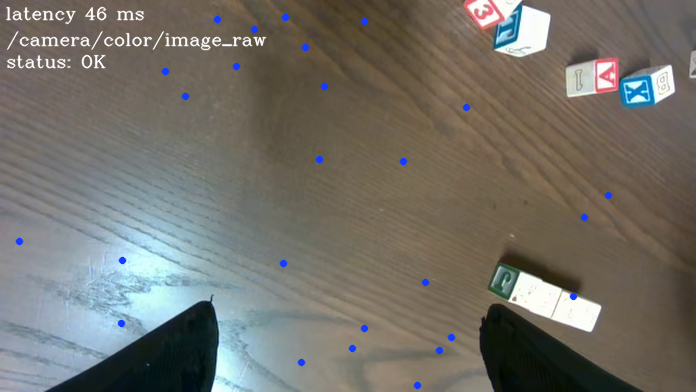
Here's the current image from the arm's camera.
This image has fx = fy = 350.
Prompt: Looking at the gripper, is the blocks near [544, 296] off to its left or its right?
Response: Right

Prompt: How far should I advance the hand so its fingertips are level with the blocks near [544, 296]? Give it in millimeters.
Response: Around 184 millimeters

